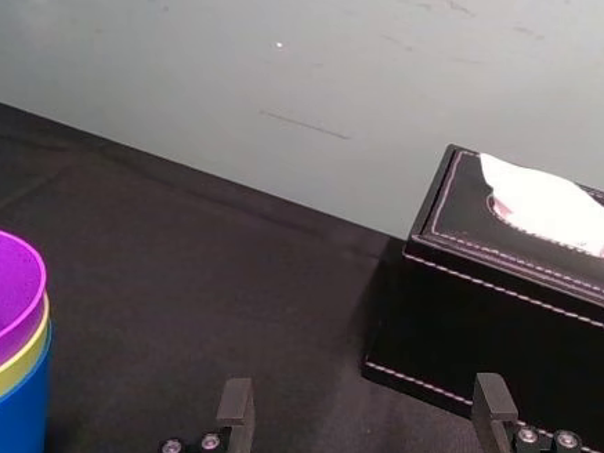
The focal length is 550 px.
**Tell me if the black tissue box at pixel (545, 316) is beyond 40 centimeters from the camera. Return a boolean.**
false

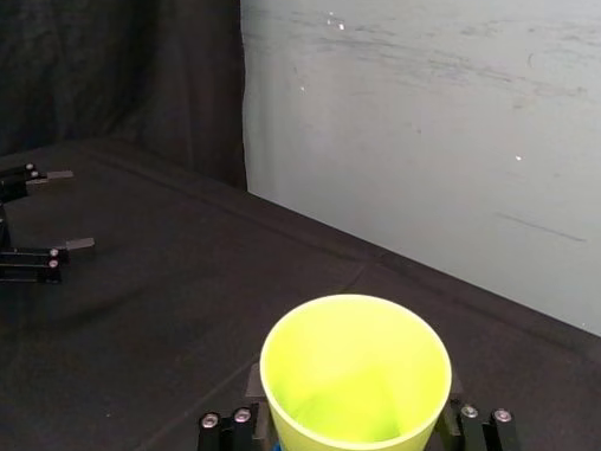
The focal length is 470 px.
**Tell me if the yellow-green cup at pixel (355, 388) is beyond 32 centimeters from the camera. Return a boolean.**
false

